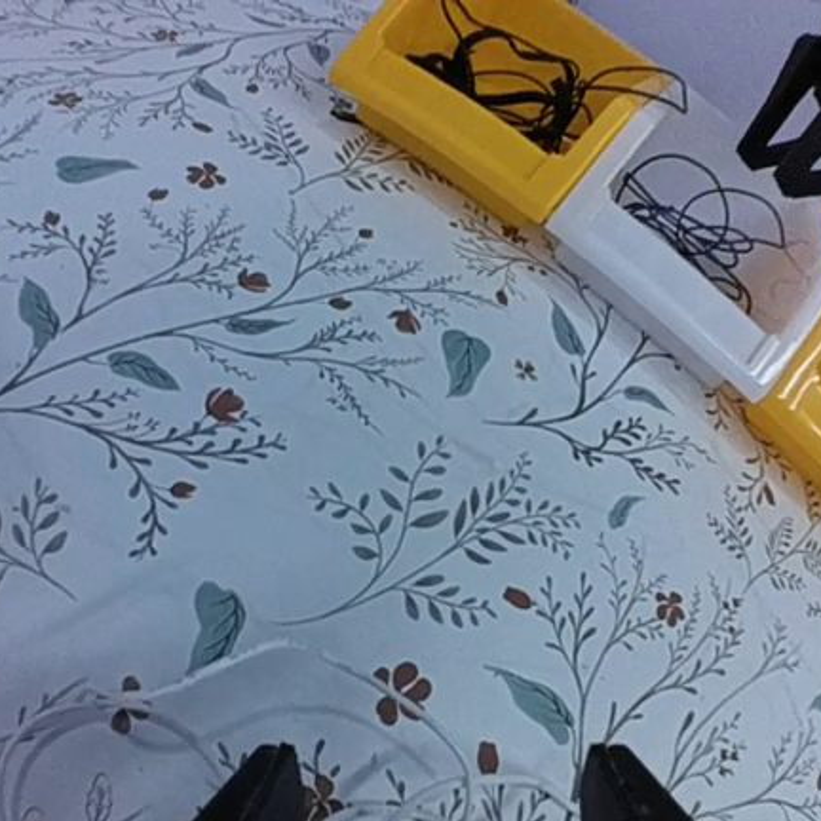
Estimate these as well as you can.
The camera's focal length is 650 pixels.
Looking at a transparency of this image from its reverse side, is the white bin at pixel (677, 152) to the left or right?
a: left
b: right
a
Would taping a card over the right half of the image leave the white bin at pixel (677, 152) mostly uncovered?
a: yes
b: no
b
